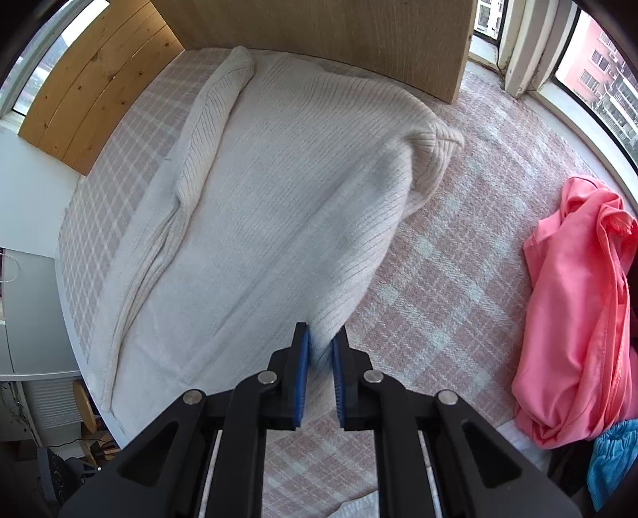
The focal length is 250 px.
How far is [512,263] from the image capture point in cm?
15.3

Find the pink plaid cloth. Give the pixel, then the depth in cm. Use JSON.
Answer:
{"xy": [451, 287], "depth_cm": 16.5}

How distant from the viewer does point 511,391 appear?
0.464 feet

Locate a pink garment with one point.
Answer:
(574,303)

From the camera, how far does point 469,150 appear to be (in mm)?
173

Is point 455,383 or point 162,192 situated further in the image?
point 162,192

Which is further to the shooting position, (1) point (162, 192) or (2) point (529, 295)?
(1) point (162, 192)

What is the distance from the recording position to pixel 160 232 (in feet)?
0.813

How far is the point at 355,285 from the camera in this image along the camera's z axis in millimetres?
137

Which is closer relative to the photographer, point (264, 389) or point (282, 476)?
point (264, 389)

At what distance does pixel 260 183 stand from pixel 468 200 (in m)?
0.183

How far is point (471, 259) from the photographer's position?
0.533 ft

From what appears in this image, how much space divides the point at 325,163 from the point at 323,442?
0.816 feet

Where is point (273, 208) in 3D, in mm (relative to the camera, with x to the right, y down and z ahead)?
(-40, -51, 208)

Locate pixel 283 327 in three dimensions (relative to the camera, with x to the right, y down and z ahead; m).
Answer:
(-0.029, 0.049, 0.196)

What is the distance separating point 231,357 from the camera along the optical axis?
20.9 cm

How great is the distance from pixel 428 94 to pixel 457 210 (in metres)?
0.135

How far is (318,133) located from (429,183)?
11.1cm

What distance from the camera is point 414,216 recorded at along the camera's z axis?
18.4 centimetres

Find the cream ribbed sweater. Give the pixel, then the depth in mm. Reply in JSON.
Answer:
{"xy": [275, 223], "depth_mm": 206}
